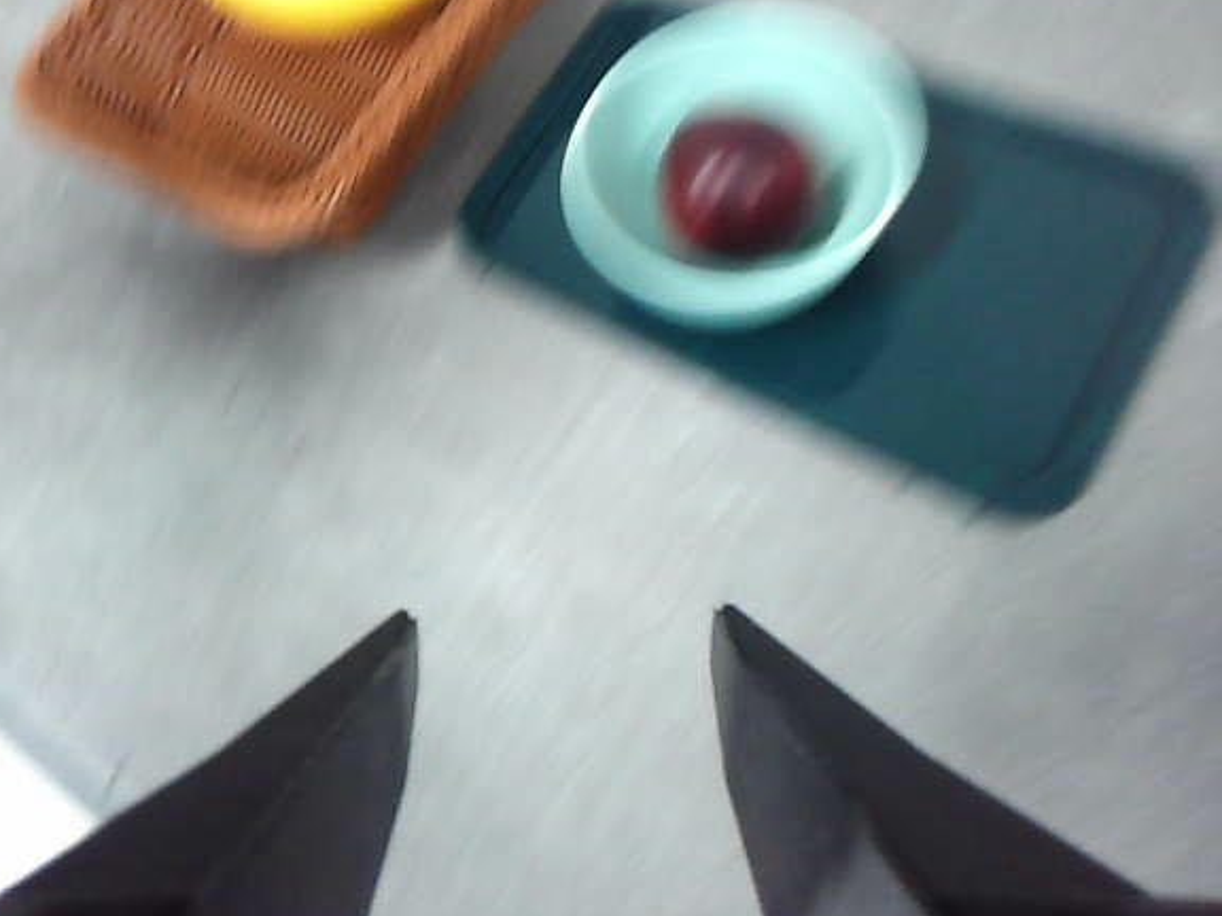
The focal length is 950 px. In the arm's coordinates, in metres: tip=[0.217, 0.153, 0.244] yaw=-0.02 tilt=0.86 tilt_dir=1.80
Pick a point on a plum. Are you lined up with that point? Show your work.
Plum: pixel (735, 185)
Spot straight below the gripper: (738, 790)
Offset right in the image ≈ 0.019 m
Offset up in the image ≈ 0.194 m
Image right, in the arm's axes = (cos(yaw), sin(yaw)) = (cos(-0.02), sin(-0.02)) = (1.000, -0.020)
Image up, in the arm's axes = (-sin(yaw), cos(yaw)) = (0.020, 1.000)
Move = offset right × image right + offset up × image up = 0.019 × (1.000, -0.020) + 0.194 × (0.020, 1.000) = (0.023, 0.194) m
Goal = tip + move = (0.217, 0.153) + (0.023, 0.194) = (0.240, 0.347) m
Length of the move = √(0.023² + 0.194²) = 0.195 m
Lined up (within 0.02 m)? 0.195 ≥ 0.02, so no
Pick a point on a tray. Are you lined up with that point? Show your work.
Tray: pixel (1053, 329)
Spot straight below the gripper: (738, 790)
Offset right in the image ≈ 0.123 m
Offset up in the image ≈ 0.153 m
Image right, in the arm's axes = (cos(yaw), sin(yaw)) = (cos(-0.02), sin(-0.02)) = (1.000, -0.020)
Image up, in the arm's axes = (-sin(yaw), cos(yaw)) = (0.020, 1.000)
Move = offset right × image right + offset up × image up = 0.123 × (1.000, -0.020) + 0.153 × (0.020, 1.000) = (0.126, 0.151) m
Goal = tip + move = (0.217, 0.153) + (0.126, 0.151) = (0.343, 0.304) m
Length of the move = √(0.126² + 0.151²) = 0.197 m
Lined up (within 0.02 m)? 0.197 ≥ 0.02, so no
